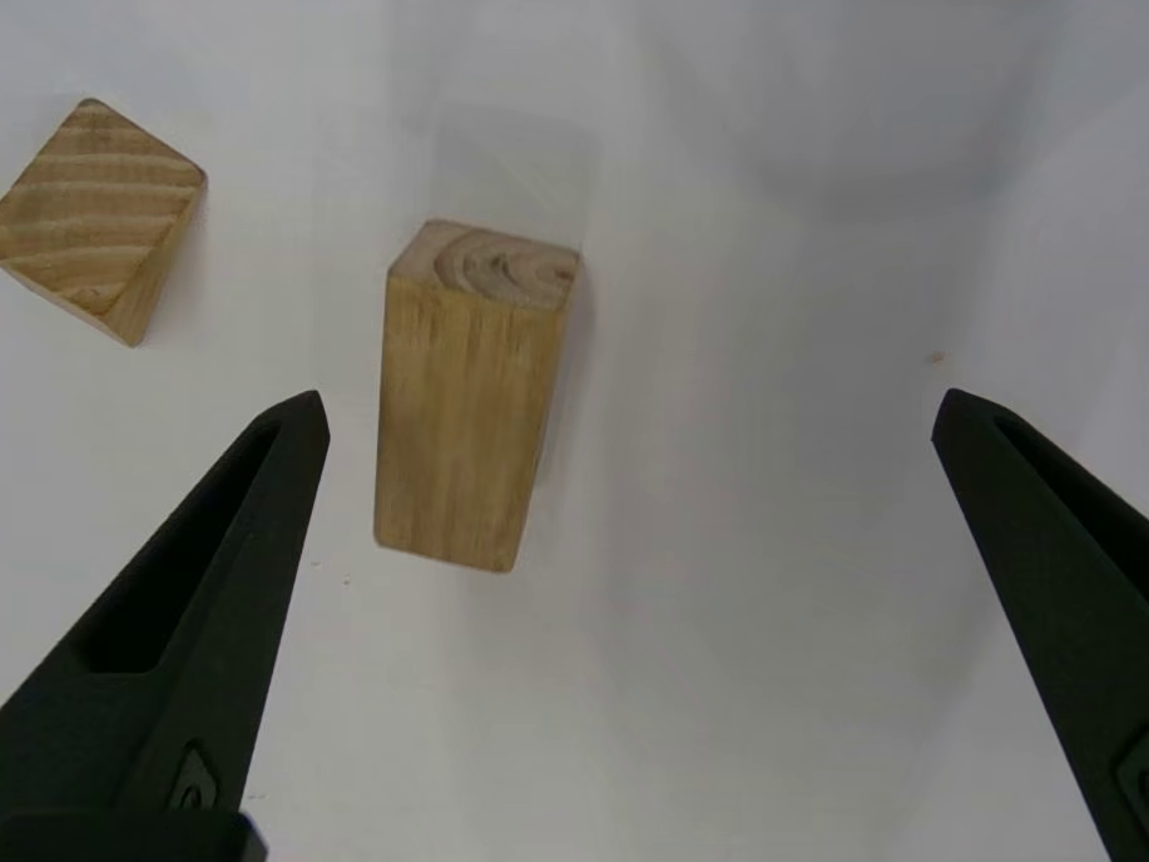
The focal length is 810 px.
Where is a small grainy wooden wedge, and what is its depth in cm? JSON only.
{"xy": [92, 218], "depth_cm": 14.7}
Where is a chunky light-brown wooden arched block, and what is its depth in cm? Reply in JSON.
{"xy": [465, 392], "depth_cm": 13.9}
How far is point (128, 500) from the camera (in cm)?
20.6
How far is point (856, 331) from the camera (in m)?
0.159
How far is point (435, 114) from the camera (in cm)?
14.4
